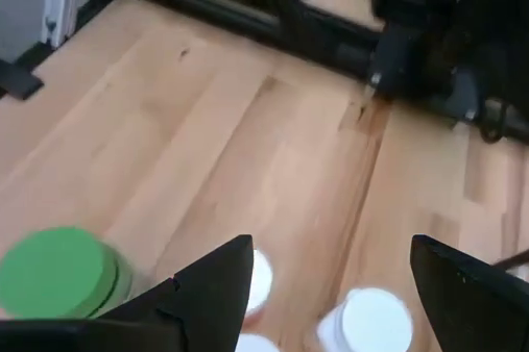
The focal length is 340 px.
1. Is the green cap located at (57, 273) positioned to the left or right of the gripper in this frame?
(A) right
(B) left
B
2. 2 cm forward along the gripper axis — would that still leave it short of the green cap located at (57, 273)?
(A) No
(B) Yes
B
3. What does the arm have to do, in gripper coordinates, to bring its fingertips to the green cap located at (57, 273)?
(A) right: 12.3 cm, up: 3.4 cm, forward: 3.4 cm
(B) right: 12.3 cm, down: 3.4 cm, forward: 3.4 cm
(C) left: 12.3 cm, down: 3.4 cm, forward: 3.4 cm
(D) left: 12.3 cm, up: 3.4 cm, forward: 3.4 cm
C
